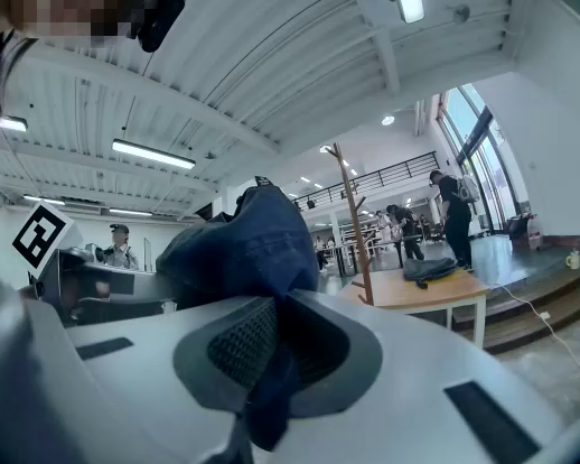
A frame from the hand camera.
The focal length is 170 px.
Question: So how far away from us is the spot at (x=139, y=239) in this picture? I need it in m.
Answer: Close to 3.986 meters.

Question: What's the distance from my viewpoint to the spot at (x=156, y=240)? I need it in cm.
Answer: Approximately 436.9 centimeters.

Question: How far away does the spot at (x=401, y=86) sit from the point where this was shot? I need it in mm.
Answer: Estimated at 1429 millimeters.

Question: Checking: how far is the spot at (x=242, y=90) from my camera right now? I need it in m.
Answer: 1.445 meters, roughly.

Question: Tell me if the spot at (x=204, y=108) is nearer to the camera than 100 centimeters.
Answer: Nope.

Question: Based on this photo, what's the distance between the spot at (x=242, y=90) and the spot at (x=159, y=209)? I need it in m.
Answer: They're about 4.186 meters apart.

